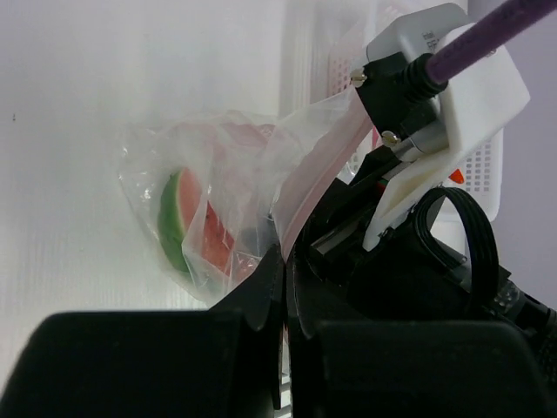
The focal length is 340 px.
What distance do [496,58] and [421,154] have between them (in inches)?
1.59

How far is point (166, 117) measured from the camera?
33.8 centimetres

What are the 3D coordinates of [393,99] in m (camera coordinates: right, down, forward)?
(0.029, -0.029, 0.090)

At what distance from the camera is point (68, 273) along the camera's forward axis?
0.289 meters

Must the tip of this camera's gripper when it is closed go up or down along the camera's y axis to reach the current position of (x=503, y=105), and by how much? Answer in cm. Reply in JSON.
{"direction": "up", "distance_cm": 5.1}

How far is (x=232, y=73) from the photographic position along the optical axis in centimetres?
38.2

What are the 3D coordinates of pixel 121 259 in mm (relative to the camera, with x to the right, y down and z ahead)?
(-150, 46, 314)

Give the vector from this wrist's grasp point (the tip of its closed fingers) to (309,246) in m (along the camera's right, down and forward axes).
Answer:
(0.011, -0.003, 0.000)

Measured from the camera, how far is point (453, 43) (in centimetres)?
7.4

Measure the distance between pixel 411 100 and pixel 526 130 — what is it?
73.5 cm

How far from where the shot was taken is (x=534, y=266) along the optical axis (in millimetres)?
653

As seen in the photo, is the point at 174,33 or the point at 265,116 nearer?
the point at 174,33

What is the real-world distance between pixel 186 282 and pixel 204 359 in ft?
1.073

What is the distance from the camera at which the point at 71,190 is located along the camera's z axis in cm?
29.0

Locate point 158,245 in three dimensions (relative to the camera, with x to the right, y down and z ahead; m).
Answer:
(-0.123, 0.035, 0.335)

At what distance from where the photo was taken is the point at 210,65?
366 millimetres

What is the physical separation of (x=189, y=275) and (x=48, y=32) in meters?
0.241

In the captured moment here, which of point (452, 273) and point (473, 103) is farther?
point (452, 273)

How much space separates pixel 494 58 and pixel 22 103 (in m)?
0.322

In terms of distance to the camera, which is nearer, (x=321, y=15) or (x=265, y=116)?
(x=265, y=116)

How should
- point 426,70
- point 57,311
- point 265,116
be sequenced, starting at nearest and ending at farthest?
point 426,70, point 57,311, point 265,116

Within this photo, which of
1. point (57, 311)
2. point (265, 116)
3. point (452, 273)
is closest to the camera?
point (452, 273)

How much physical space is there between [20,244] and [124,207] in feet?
0.272

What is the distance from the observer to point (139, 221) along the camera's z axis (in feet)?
1.062

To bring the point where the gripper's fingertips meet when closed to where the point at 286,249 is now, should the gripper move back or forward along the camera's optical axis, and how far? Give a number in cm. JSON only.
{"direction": "back", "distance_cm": 1.8}

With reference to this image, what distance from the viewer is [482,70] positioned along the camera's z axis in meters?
0.102

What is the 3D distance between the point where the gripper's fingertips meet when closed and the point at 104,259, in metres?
0.227
